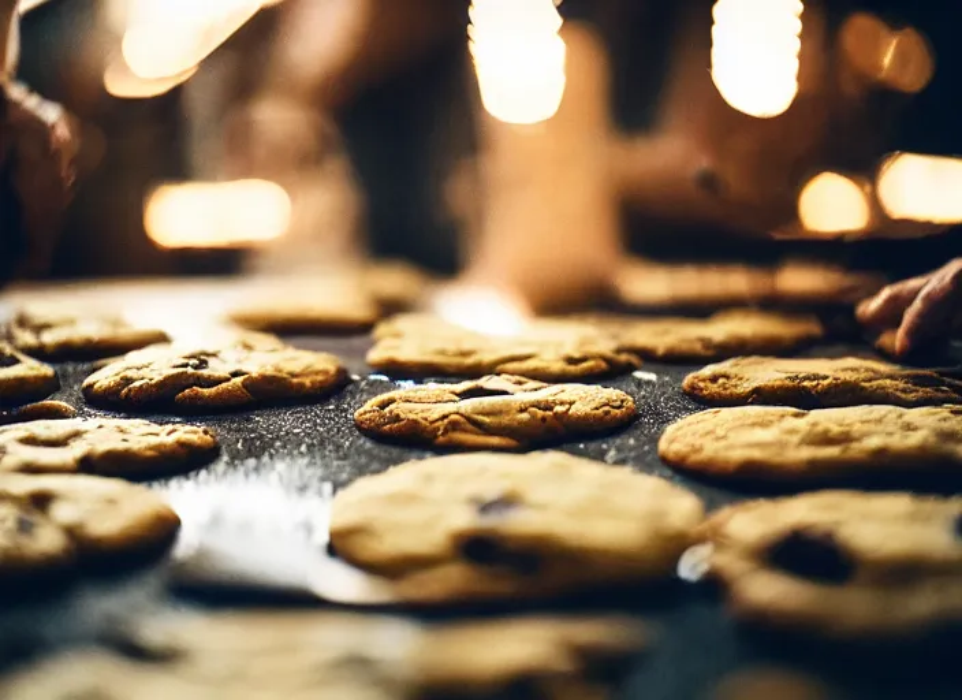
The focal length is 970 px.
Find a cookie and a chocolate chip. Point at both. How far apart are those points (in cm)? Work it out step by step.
Cookie: pixel (511, 527), depth ≈ 22.2 cm
Chocolate chip: pixel (812, 557), depth ≈ 20.9 cm
Difference in the image plane ≈ 6.4 cm
Depth difference = 22.2 - 20.9 = 1.3 cm
Straight-line distance = √(difference in the image plane² + depth difference²) = √(6.4² + 1.3²) = 6.5 cm
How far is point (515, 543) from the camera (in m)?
0.217
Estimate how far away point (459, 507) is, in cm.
23.2
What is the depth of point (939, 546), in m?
0.208
